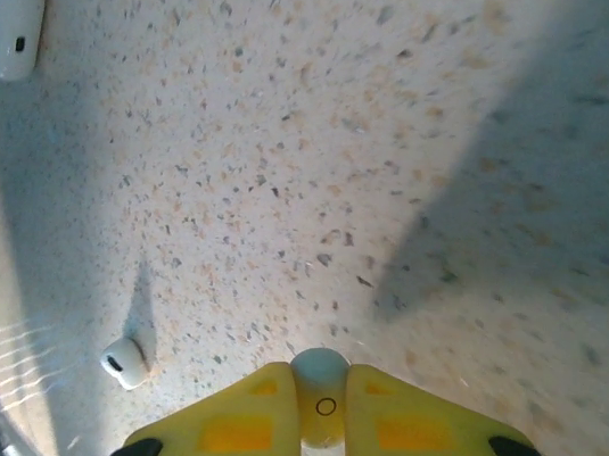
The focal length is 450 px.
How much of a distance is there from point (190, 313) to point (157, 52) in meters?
0.087

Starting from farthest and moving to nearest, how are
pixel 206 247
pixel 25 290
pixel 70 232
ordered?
pixel 25 290 → pixel 70 232 → pixel 206 247

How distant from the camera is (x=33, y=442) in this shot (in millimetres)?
481

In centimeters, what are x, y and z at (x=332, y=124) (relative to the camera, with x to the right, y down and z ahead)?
(0.6, -2.2, 9.5)

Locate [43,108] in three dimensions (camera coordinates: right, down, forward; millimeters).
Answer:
(-121, -56, 209)

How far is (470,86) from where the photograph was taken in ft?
0.240

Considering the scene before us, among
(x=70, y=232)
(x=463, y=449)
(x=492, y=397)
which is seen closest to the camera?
(x=463, y=449)

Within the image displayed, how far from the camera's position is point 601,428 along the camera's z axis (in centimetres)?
7.2

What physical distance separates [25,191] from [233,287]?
0.634 ft

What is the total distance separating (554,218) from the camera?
0.227ft

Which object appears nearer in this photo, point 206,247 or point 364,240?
point 364,240

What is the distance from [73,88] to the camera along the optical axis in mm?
181

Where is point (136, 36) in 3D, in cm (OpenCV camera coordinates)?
(-5.3, -6.0, 14.0)

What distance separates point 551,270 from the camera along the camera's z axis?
7.1 cm

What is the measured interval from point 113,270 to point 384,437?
16.4cm

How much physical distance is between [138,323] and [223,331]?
2.64 inches

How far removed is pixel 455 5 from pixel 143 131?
112 millimetres

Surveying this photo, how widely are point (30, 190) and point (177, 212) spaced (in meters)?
0.158

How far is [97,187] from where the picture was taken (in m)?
0.190

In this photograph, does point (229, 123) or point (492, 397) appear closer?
point (492, 397)

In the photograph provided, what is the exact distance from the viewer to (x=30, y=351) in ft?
1.217

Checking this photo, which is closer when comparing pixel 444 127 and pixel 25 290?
pixel 444 127

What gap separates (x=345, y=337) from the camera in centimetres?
10.9
